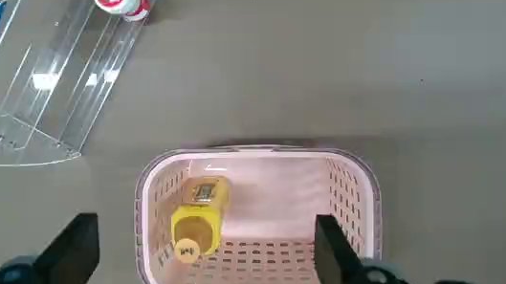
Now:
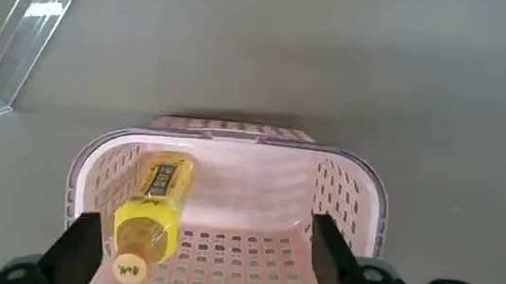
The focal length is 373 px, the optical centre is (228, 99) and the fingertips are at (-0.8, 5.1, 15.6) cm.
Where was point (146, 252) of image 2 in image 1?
[198, 239]
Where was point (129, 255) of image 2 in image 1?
[186, 239]
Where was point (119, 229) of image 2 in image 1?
[175, 226]
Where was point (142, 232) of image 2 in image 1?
[193, 226]
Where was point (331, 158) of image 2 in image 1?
[336, 162]
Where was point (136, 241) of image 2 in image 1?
[190, 232]
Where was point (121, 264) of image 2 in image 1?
[180, 246]
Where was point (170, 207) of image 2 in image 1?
[213, 210]
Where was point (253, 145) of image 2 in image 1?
[270, 153]
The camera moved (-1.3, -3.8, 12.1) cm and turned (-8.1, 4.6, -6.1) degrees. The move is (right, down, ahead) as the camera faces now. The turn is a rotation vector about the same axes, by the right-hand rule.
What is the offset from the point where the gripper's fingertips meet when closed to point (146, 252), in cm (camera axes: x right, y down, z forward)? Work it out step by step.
Match in image 1: (198, 239)
Lens distortion: small
Without the rotation = (198, 239) rotated by (8.1, -4.6, 6.1) degrees = (158, 177)
Shift in y = 177 - 252 = -75 px
Pixels from centre = 177 - 99 = 78 px
Depth = (focal length · move down - pixels from centre · move ahead) / shift = (373 · (-3.8) - 78 · 12.1) / (-75) = (-1417.4 - 943.8) / (-75) = -2361.2 / (-75) = 31.5 cm
Right of the camera = (x - centre x) · depth / focal length = (146 - 228) · 31.5 / 373 = -6.9 cm
Down from the camera = (y - centre y) · depth / focal length = (252 - 99) · 31.5 / 373 = 12.9 cm
From the fingertips = (right, down, depth) - fingertips = (-6.9, 12.9, 31.5) - (-0.8, 5.1, 15.6) = (-6.1, 7.8, 15.9) cm
Between the fingers? no
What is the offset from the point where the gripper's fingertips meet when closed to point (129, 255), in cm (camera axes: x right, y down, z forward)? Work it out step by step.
Match in image 1: (186, 239)
Lens distortion: small
Without the rotation = (186, 239) rotated by (8.1, -4.6, 6.1) degrees = (146, 176)
Shift in y = 176 - 255 = -79 px
Pixels from centre = 176 - 99 = 77 px
Depth = (focal length · move down - pixels from centre · move ahead) / shift = (373 · (-3.8) - 77 · 12.1) / (-79) = (-1417.4 - 931.7) / (-79) = -2349.1 / (-79) = 29.7 cm
Right of the camera = (x - centre x) · depth / focal length = (129 - 228) · 29.7 / 373 = -7.9 cm
Down from the camera = (y - centre y) · depth / focal length = (255 - 99) · 29.7 / 373 = 12.4 cm
From the fingertips = (right, down, depth) - fingertips = (-7.9, 12.4, 29.7) - (-0.8, 5.1, 15.6) = (-7.1, 7.3, 14.1) cm
Between the fingers? no
